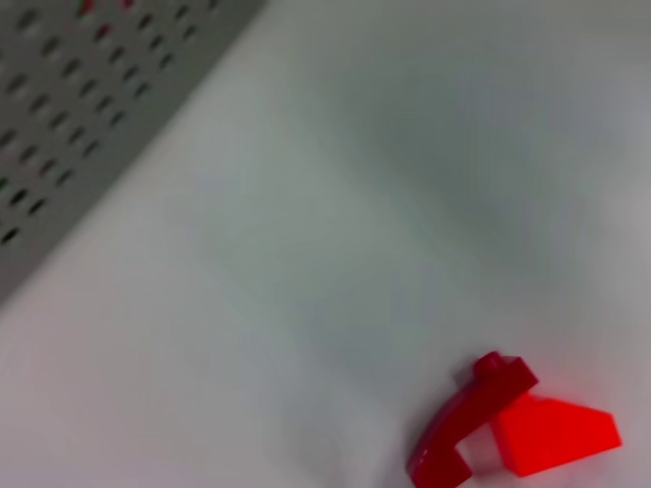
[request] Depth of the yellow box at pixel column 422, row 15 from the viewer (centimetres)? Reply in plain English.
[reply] I can't answer that: there isn't a yellow box in the photo.
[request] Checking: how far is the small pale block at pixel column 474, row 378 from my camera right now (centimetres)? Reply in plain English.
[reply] I don't see any small pale block in this image.
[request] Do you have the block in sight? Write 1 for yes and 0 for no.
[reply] 1
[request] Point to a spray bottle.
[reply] I can't answer that: there isn't a spray bottle in the photo.
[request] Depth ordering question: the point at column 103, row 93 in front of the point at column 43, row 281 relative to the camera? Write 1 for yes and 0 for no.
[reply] 1
